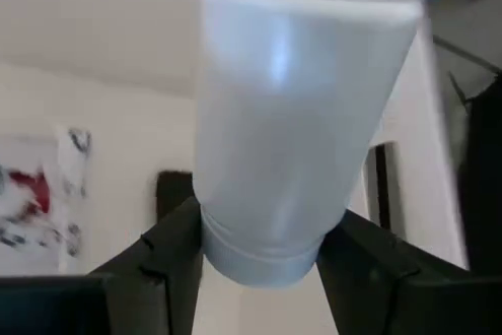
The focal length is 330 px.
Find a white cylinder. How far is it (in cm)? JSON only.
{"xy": [308, 34], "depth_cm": 5.7}
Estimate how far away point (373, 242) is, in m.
0.072
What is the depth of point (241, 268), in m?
0.087
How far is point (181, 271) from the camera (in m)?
0.070
